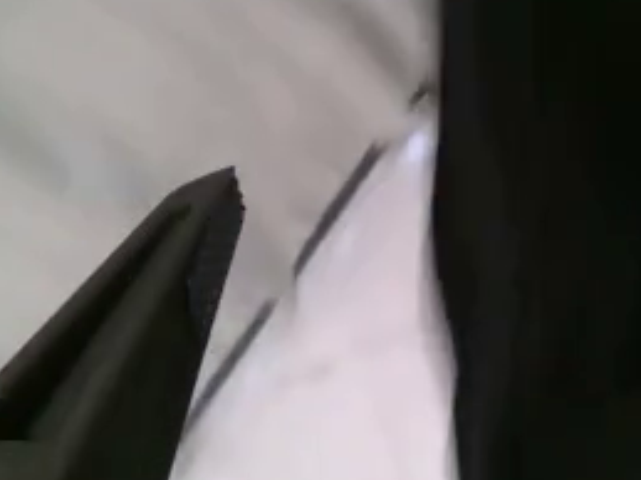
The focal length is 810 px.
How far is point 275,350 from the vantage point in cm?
161.3

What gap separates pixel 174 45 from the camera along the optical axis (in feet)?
4.558

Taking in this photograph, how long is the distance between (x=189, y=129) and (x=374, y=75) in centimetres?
36.9

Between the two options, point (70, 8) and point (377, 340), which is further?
point (377, 340)

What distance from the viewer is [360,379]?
1459 millimetres

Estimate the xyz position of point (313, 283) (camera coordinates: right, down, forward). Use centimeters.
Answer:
(-0.7, 8.5, 163.6)

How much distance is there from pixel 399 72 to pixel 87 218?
2.103 feet

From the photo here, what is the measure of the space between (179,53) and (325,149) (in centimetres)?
36.1

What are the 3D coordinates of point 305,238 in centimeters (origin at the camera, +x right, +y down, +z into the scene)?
(-2.2, -0.3, 165.5)

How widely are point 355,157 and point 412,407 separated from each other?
0.550m

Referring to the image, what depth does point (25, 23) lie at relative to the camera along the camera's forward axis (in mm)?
1248

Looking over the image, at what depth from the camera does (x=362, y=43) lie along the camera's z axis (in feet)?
5.046

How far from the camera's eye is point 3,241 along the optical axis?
135.3 cm

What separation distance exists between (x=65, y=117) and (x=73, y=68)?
79 mm

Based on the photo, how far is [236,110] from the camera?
151.0cm

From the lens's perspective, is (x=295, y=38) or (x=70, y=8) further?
(x=295, y=38)

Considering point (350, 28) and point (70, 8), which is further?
point (350, 28)

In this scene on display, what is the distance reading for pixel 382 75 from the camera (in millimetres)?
1591

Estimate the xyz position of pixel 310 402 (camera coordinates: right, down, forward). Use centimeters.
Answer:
(-1.0, 29.4, 150.3)

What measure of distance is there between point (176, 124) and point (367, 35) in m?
0.386

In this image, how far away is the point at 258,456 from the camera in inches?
59.74
